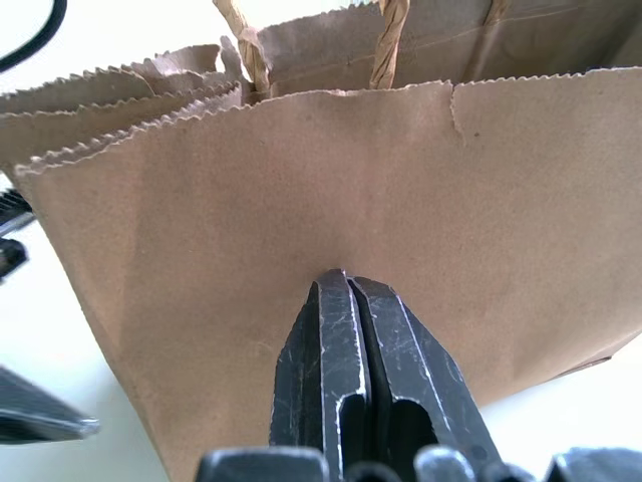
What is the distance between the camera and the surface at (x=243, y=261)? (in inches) ~3.8 inches
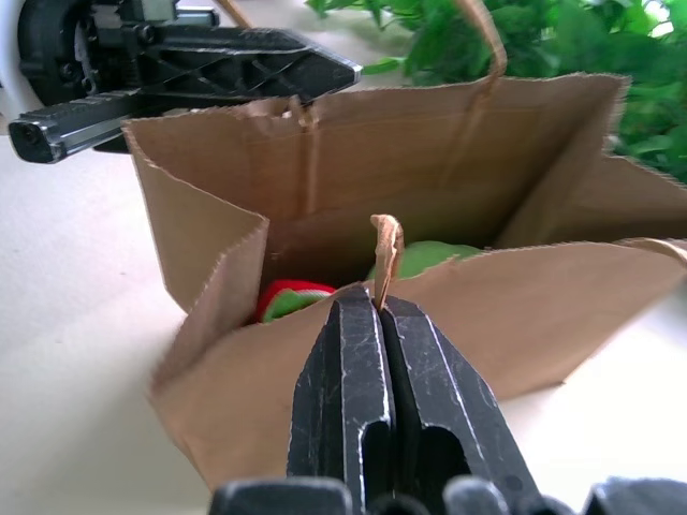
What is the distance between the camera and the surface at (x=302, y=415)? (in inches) ~2.5 inches
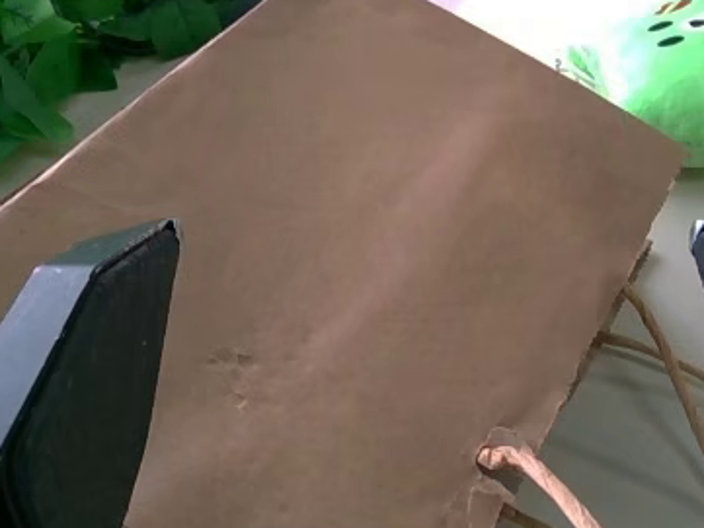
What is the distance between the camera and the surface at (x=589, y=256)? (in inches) ~8.6 inches
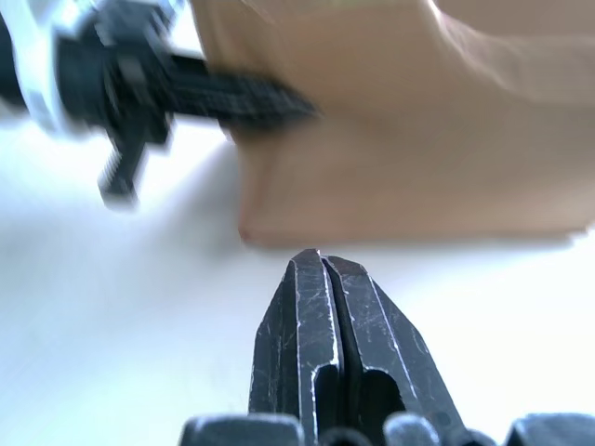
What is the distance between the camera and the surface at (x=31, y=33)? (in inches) ~6.0 inches
